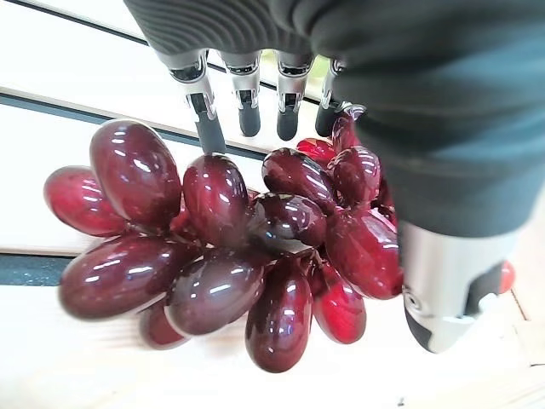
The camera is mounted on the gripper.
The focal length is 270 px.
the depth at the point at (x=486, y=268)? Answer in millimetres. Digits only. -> 64
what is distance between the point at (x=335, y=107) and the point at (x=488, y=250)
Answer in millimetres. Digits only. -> 117
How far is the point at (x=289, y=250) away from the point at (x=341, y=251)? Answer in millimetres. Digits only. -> 22
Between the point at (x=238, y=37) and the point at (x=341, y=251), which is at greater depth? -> point at (x=341, y=251)
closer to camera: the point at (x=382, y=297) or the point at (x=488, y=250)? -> point at (x=488, y=250)
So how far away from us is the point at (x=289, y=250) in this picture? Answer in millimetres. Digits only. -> 101
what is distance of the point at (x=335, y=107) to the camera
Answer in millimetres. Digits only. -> 153
